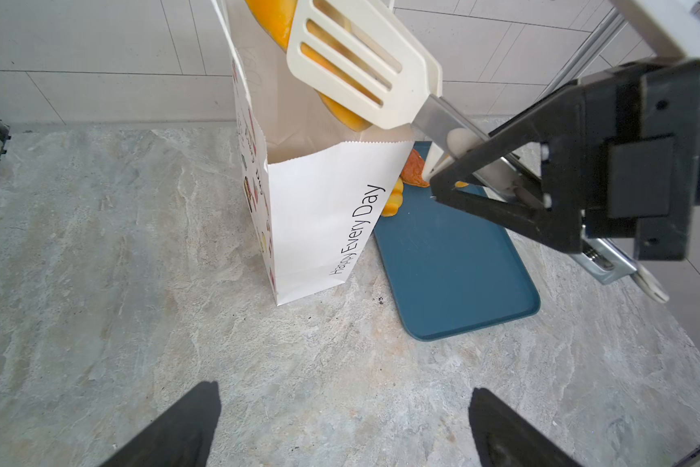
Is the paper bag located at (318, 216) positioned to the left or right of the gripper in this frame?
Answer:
Pretty sure it's left.
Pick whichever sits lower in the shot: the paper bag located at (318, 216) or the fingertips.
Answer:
The fingertips are lower in the shot.
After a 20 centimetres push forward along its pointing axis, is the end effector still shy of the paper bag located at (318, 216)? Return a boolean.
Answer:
false
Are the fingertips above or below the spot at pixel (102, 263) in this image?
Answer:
The fingertips appear below the spot at pixel (102, 263) in the image.
